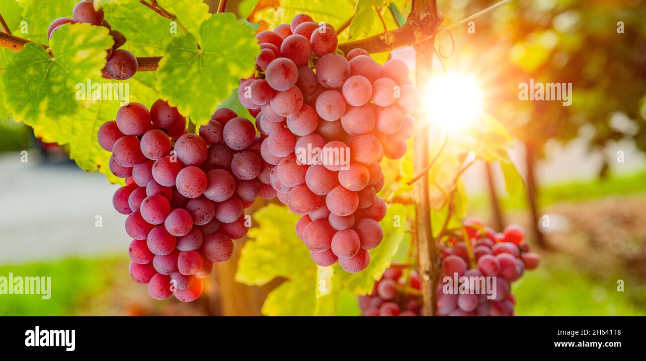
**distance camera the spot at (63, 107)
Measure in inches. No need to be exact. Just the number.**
15

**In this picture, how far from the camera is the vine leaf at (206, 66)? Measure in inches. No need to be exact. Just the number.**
15

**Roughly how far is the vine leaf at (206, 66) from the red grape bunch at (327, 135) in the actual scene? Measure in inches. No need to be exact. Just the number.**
4

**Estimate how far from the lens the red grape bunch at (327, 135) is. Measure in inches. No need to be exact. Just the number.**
16

